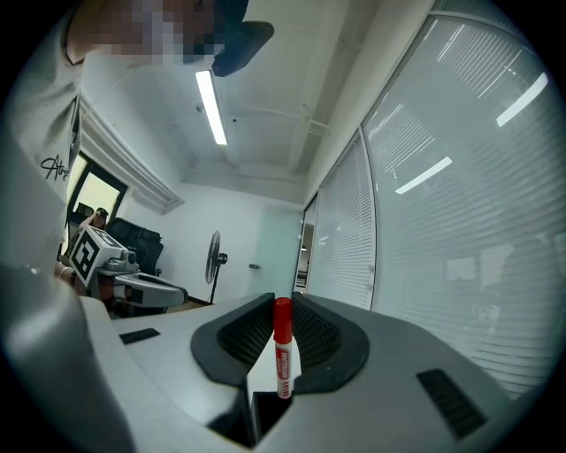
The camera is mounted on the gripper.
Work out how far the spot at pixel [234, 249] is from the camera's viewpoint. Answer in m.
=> Relative to the camera, the spot at pixel [234, 249] sits at a depth of 2.46 metres.
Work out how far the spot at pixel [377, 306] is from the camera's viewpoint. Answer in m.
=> Relative to the camera, the spot at pixel [377, 306] sits at a depth of 0.52 metres.
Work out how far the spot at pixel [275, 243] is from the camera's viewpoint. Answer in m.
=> Relative to the camera, the spot at pixel [275, 243] sits at a depth of 2.56 metres.
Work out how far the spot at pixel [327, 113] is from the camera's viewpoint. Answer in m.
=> Relative to the camera, the spot at pixel [327, 113] sits at a depth of 1.76 metres.
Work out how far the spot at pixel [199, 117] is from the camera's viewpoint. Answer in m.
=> Relative to the camera, the spot at pixel [199, 117] sits at a depth of 1.84 metres.
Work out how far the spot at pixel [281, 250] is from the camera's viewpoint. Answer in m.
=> Relative to the camera, the spot at pixel [281, 250] sits at a depth of 2.54 metres.
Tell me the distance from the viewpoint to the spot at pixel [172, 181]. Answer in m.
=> The distance from the camera to the spot at pixel [172, 181] is 2.48 metres.
